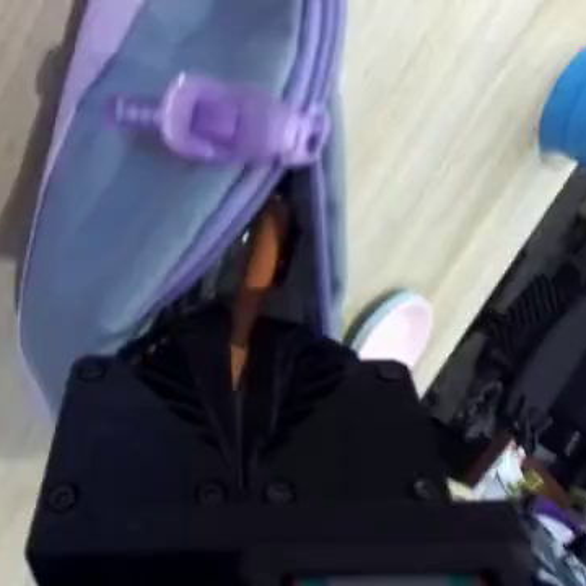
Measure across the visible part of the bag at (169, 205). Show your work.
Real size: about 10.0 cm
Opposite edges: (37, 205), (343, 207)
Apparent size = sqrt((343 - 37)^2 + (207 - 205)^2) = 306 px
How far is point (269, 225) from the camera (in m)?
0.191
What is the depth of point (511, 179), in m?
0.429
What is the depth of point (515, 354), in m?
2.050
